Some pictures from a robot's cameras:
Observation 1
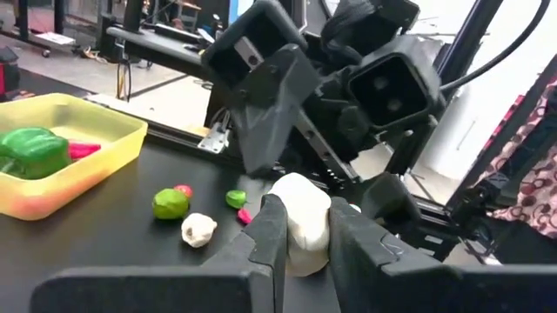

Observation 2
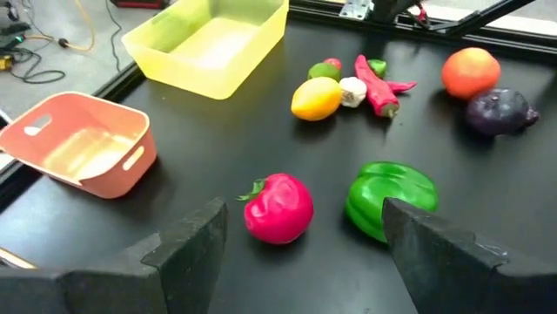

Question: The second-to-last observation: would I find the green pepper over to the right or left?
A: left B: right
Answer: A

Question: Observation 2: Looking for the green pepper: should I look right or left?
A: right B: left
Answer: A

